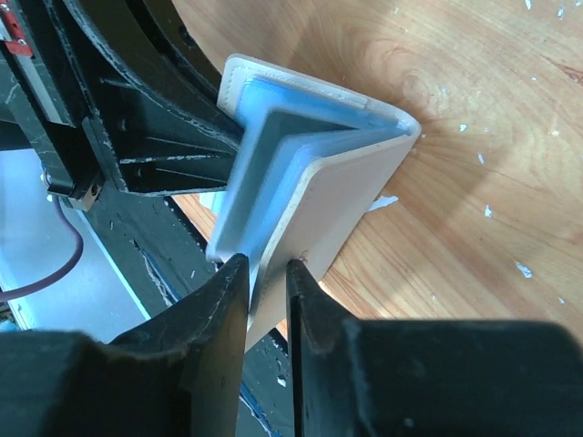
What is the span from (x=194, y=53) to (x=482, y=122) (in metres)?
0.118

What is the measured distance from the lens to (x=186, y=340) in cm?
7.2

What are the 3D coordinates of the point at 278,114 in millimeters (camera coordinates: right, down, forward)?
(-5, -41, 153)

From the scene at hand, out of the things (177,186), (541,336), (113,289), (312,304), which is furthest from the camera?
(113,289)

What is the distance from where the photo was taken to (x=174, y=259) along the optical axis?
0.318m

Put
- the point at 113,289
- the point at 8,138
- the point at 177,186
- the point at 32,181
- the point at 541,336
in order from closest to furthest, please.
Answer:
the point at 541,336 < the point at 177,186 < the point at 8,138 < the point at 113,289 < the point at 32,181

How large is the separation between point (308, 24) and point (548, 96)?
0.364 feet

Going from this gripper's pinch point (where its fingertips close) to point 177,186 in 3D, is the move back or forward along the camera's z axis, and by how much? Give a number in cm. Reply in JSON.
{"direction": "forward", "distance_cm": 4.0}

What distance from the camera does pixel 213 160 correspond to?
0.597 ft

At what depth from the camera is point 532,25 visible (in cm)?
13.4

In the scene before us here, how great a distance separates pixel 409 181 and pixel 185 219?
182mm

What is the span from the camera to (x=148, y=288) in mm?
351

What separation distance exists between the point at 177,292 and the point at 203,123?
20.6 cm

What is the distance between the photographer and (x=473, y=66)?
14.9cm

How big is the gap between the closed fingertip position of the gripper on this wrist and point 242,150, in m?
0.048

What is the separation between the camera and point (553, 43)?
0.432 ft

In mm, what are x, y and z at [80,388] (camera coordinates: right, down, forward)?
(-21, 17, 38)

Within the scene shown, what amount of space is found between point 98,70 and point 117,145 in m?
0.034

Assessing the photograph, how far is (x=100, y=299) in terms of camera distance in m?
0.433

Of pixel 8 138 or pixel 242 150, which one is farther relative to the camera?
pixel 8 138

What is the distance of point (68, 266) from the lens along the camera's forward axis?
1.127 ft

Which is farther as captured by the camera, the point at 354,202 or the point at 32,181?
the point at 32,181

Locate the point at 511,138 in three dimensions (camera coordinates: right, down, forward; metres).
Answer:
(0.082, -0.030, 0.146)

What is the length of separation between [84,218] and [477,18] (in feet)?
1.320

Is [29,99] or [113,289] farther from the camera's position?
[113,289]

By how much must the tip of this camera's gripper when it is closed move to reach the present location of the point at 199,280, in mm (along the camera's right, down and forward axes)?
(-62, 31, 153)

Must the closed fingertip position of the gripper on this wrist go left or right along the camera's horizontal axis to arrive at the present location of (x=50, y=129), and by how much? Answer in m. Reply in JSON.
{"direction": "left", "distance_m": 0.081}
